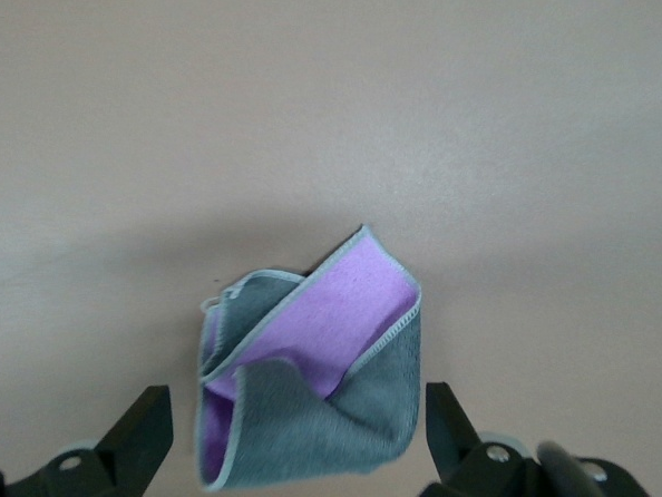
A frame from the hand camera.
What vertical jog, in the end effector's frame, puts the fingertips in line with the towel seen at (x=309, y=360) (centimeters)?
3.8 centimeters down

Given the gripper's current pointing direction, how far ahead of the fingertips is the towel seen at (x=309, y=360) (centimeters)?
around 11.4 centimeters

